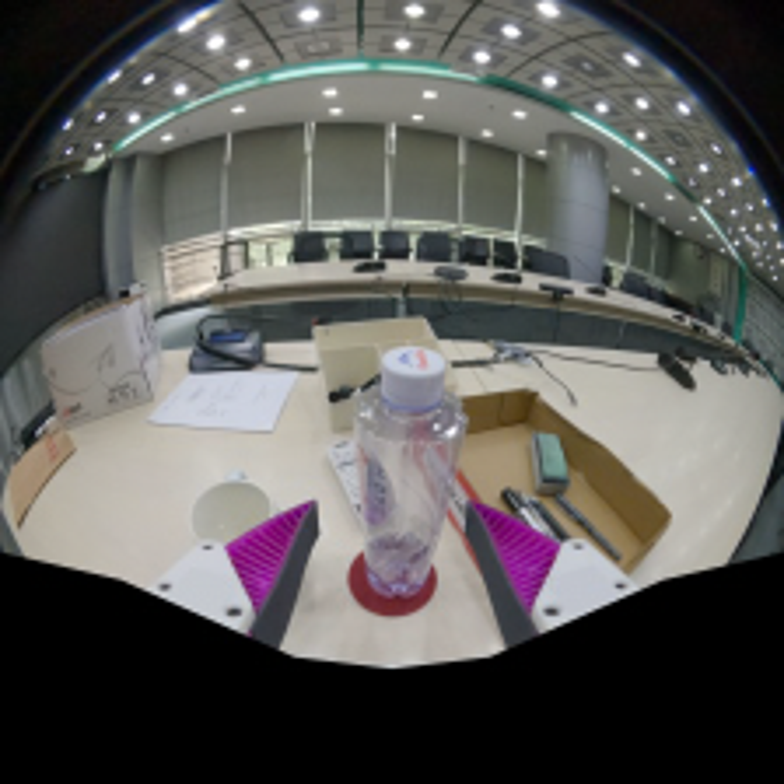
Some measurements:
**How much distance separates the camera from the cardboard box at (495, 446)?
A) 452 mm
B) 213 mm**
A)

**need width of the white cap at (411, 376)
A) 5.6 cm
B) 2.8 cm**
B)

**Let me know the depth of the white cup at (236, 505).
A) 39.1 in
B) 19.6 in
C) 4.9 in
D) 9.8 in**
D)

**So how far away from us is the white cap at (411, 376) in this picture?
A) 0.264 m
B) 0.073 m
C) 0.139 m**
C)

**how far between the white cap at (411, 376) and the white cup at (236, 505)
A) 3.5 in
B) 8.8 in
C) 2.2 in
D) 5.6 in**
B)

